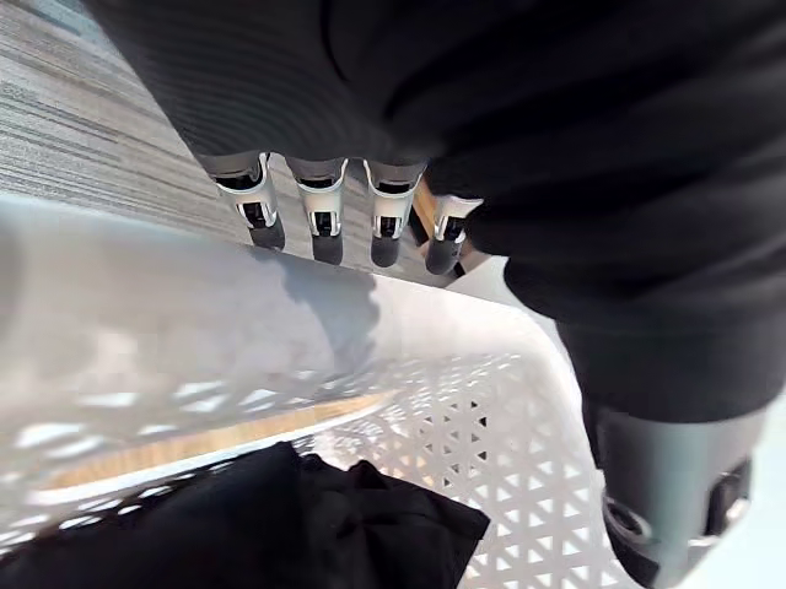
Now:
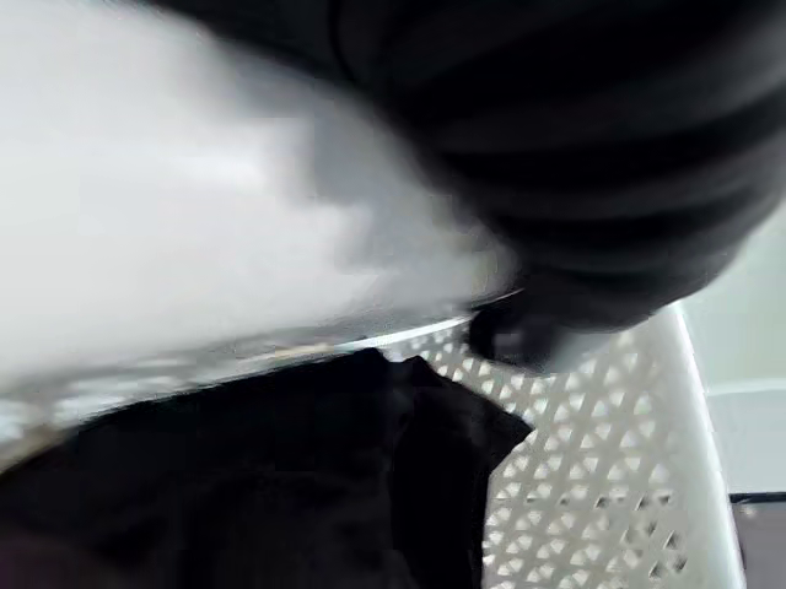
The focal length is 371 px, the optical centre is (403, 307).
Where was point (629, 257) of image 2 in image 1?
on the gripper
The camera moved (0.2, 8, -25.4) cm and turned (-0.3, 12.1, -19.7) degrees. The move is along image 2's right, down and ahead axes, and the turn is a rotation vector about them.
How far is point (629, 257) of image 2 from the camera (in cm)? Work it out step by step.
Match in image 1: it moves with the camera, so can't triangulate
Estimated depth ≈ 6.1 cm
